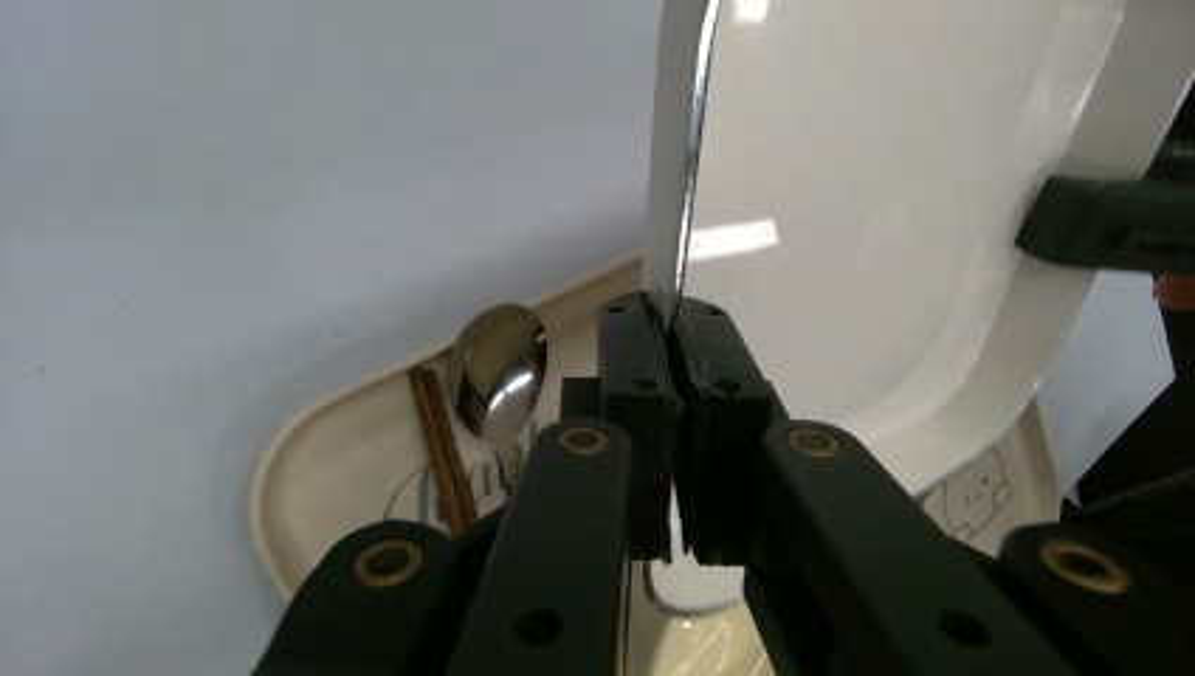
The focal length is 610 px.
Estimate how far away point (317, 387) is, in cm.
19.0
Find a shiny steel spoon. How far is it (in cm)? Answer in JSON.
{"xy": [500, 350], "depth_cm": 19.1}
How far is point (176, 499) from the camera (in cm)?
17.2
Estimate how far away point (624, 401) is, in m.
0.080
